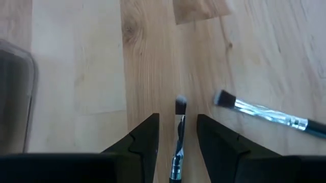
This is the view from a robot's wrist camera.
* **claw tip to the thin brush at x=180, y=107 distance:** 1 cm
